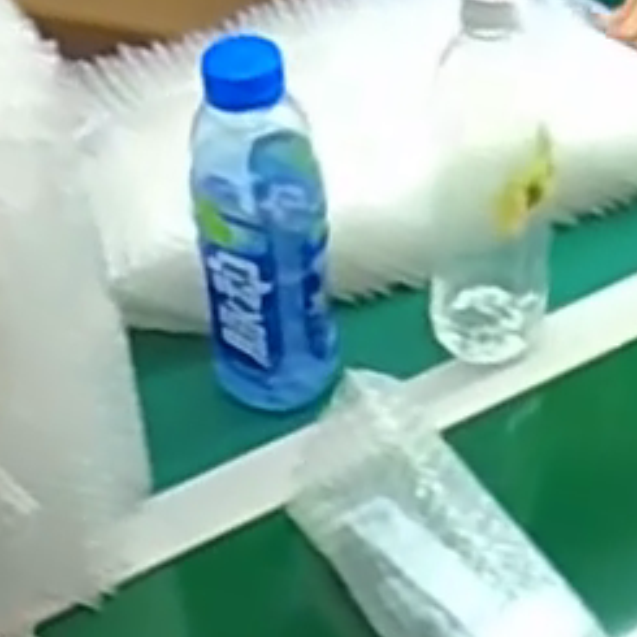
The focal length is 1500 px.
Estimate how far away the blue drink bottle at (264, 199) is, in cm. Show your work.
Edge pixels: (235, 33), (288, 412)
Real size: about 20.3 cm
Size in pixels = sqrt((288 - 235)^2 + (412 - 33)^2) = 383 px
Depth = focal length * real size / size in pixels = 1500 * 20.3 / 383 = 79.5 cm
